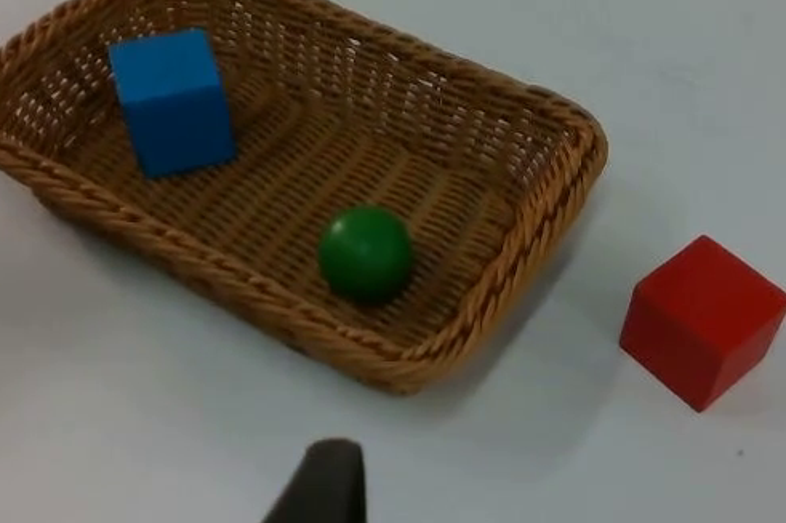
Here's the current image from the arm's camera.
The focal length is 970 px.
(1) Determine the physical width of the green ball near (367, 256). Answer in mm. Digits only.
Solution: 44
